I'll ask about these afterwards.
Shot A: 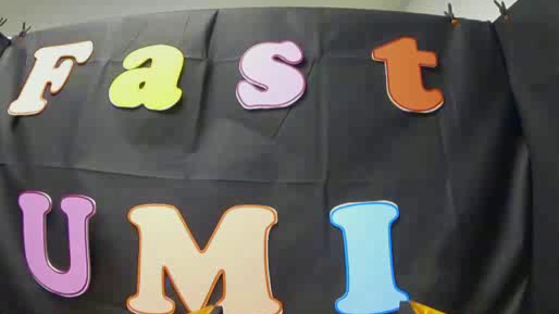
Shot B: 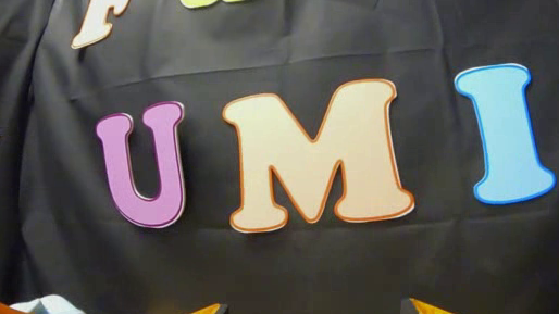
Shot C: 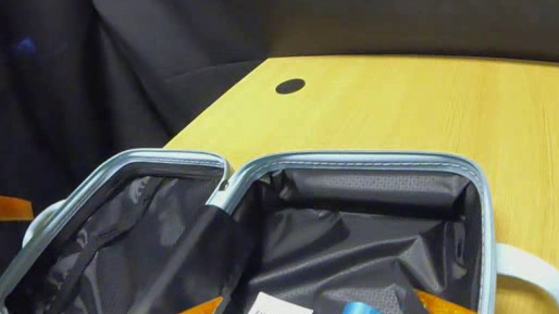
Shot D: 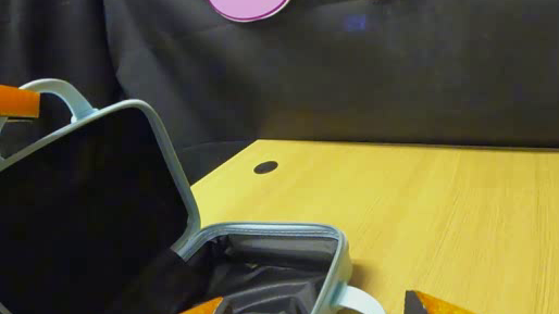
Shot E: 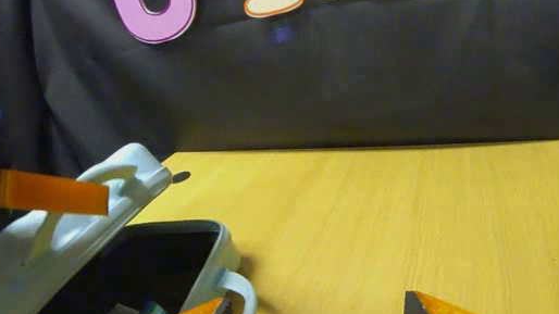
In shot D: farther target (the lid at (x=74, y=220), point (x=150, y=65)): point (x=150, y=65)
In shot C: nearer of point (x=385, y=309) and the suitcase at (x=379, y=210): point (x=385, y=309)
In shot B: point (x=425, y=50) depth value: 0.67m
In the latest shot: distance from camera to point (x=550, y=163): 0.50m
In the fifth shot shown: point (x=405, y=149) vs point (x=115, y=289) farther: point (x=405, y=149)
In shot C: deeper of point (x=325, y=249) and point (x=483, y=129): point (x=483, y=129)
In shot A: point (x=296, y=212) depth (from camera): 0.83m
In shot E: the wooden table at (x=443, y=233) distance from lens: 0.44m
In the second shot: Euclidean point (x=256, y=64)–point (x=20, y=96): 0.88m
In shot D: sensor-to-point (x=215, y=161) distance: 1.03m
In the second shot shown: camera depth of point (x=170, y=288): 0.79m
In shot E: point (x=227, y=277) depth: 0.41m
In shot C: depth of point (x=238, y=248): 0.30m
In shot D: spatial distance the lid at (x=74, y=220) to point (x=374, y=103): 0.59m
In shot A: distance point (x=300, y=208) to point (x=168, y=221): 0.33m
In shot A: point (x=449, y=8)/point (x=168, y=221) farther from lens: point (x=449, y=8)
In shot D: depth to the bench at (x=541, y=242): 0.35m
